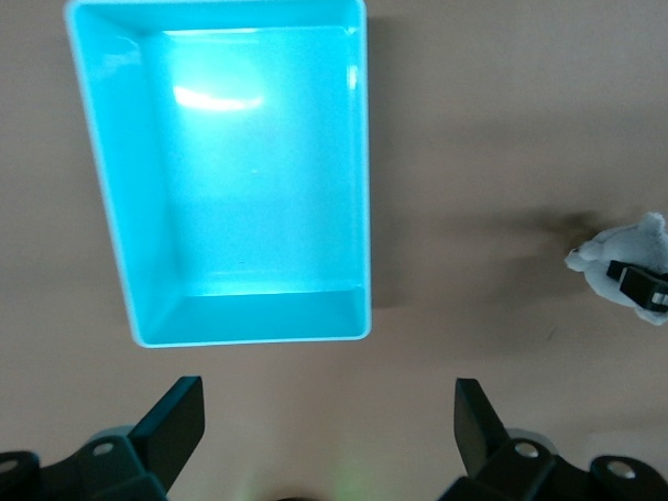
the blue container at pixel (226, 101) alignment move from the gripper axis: Left by 12.9 cm and up by 18.6 cm.
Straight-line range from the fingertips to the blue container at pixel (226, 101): 38.3 cm.
